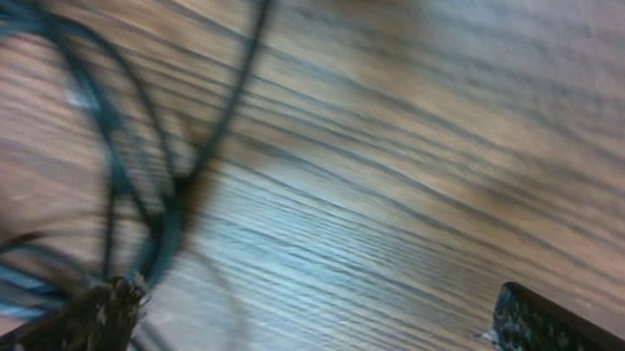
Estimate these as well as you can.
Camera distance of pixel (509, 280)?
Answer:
12.8 centimetres
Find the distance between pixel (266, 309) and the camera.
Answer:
15.2 centimetres
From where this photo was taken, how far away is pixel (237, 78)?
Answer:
11.6 centimetres
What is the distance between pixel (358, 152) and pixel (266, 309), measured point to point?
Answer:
7.9 centimetres
